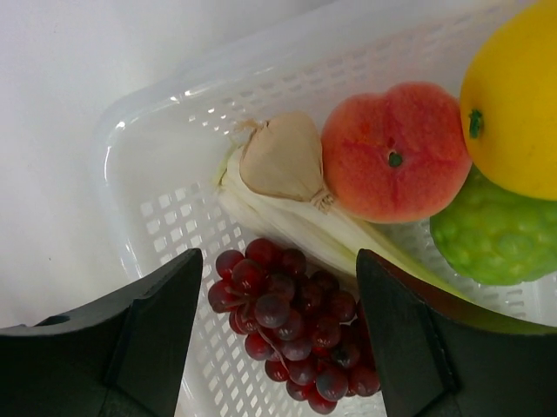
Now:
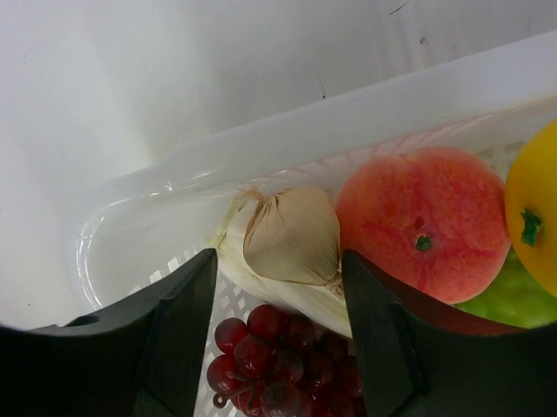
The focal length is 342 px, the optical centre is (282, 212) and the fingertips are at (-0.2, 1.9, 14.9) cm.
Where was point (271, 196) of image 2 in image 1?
[263, 122]
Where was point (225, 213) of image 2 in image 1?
[227, 150]
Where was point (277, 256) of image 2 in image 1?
[268, 170]
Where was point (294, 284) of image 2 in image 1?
[284, 204]
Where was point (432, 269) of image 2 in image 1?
[403, 181]
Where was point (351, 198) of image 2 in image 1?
[332, 124]
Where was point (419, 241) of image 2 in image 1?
[390, 157]
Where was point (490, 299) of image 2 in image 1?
[457, 214]
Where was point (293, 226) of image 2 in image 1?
[281, 140]
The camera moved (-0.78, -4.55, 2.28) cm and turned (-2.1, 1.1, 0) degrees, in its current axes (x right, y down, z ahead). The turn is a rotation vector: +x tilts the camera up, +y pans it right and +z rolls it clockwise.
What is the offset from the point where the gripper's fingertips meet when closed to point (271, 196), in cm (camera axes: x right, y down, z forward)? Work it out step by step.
Same point in image 1: (263, 122)
Lens distortion: small
With the camera's turn undone = (263, 122) rotated by (2.1, -1.1, 0) degrees = (256, 108)
Shift in y = 108 - 196 = -88 px
Pixels from centre = 108 - 212 = -104 px
Depth = (focal length · move down - pixels from centre · move ahead) / shift = (342 · (-4.55) - (-104) · 2.28) / (-88) = (-1556.1 - (-237.12)) / (-88) = -1318.98 / (-88) = 15.0 cm
Right of the camera = (x - centre x) · depth / focal length = (271 - 282) · 15.0 / 342 = -0.5 cm
Down from the camera = (y - centre y) · depth / focal length = (196 - 212) · 15.0 / 342 = -0.7 cm
From the fingertips = (right, down, depth) - fingertips = (-0.5, -0.7, 15.0) - (-0.2, 1.9, 14.9) = (-0.3, -2.6, 0.1) cm
Would closing now pinch that exact spot? no
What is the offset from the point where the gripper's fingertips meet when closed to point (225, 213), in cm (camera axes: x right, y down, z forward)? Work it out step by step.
Same point in image 1: (227, 150)
Lens distortion: small
With the camera's turn undone = (227, 150) rotated by (2.1, -1.1, 0) degrees = (220, 137)
Shift in y = 137 - 213 = -76 px
Pixels from centre = 137 - 212 = -75 px
Depth = (focal length · move down - pixels from centre · move ahead) / shift = (342 · (-4.55) - (-75) · 2.28) / (-76) = (-1556.1 - (-171)) / (-76) = -1385.1 / (-76) = 18.2 cm
Right of the camera = (x - centre x) · depth / focal length = (225 - 282) · 18.2 / 342 = -3.0 cm
Down from the camera = (y - centre y) · depth / focal length = (213 - 212) · 18.2 / 342 = 0.1 cm
From the fingertips = (right, down, depth) - fingertips = (-3.0, 0.1, 18.2) - (-0.2, 1.9, 14.9) = (-2.8, -1.8, 3.3) cm
Would closing now pinch that exact spot? no
